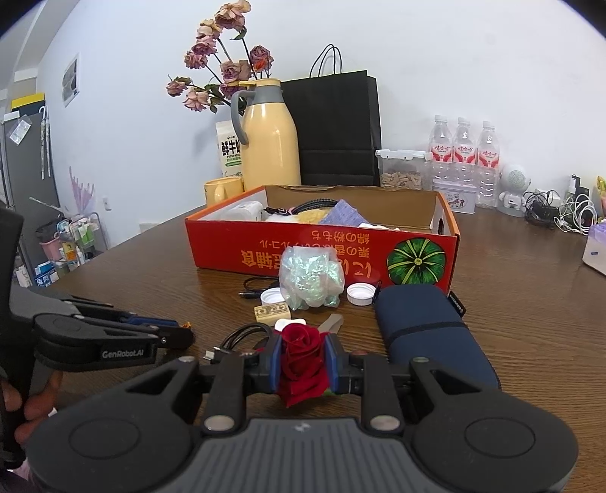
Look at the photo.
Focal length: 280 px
Compute the norm of the vector from the snack container located at x=401, y=170 to pixel x=163, y=109. In centimetres, please. Roughly is fine.
Answer:
99 centimetres
Compare the depth of the black paper bag located at x=333, y=129 and pixel x=252, y=359. Which is farther?
Answer:
the black paper bag located at x=333, y=129
Estimate the real-world distance between the black paper bag located at x=333, y=129 and the navy pouch located at x=424, y=329. In centimetres, please. Roughly is fine.
Answer:
59 centimetres
